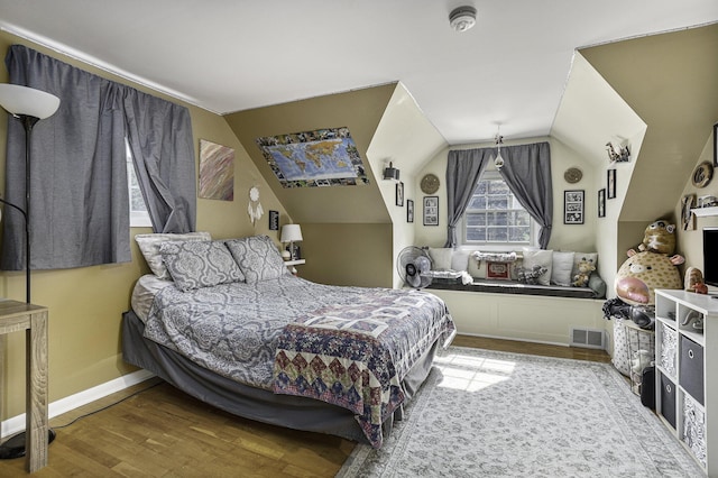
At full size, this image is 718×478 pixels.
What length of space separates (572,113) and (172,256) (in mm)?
3872

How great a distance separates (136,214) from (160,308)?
0.91m

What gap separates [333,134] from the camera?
3.68m

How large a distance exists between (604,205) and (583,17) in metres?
2.50

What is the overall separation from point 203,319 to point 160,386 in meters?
1.01

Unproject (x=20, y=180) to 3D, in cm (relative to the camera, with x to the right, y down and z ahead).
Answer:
(-215, -37, 229)

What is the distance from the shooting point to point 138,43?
238cm

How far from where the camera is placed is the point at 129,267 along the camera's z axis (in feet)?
9.70

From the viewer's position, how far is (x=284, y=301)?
2844 mm

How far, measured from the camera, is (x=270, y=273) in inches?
140

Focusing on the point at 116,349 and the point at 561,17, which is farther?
the point at 116,349

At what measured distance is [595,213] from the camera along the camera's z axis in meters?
4.36

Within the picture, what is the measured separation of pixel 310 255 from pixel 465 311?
83.0 inches

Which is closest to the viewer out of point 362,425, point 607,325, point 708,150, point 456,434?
point 362,425

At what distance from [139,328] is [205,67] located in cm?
207

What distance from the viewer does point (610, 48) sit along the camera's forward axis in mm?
2387

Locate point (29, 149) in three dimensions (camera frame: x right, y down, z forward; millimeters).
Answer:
(-2038, -552, 2229)

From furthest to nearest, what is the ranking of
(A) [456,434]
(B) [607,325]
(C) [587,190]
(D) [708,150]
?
1. (C) [587,190]
2. (B) [607,325]
3. (D) [708,150]
4. (A) [456,434]

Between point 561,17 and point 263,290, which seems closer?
point 561,17

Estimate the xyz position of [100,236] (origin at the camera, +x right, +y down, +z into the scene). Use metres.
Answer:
(-1.94, -0.02, 2.71)

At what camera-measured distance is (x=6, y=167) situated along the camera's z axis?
7.36 feet

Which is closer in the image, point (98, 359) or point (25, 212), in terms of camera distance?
point (25, 212)

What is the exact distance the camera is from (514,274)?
4.60 m
